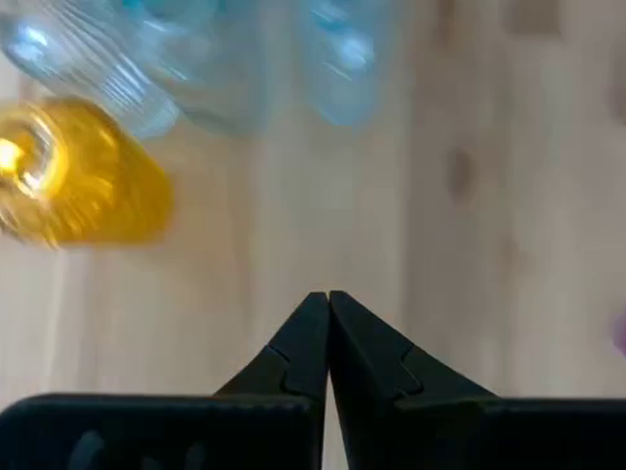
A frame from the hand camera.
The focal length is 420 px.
Measured from the camera, the surface at 124,229 is 22.2 cm away.
Checking the surface at 131,256 against the surface at 60,156, the one with less depth is the surface at 60,156.
From where the picture was taken, the surface at 235,84 is about 27.0 cm away.
Seen from the camera, the surface at 155,325 lies at a depth of 25.4 cm.
Comparing the surface at 148,308 and the surface at 491,184, the smaller distance from the camera belongs to the surface at 148,308.
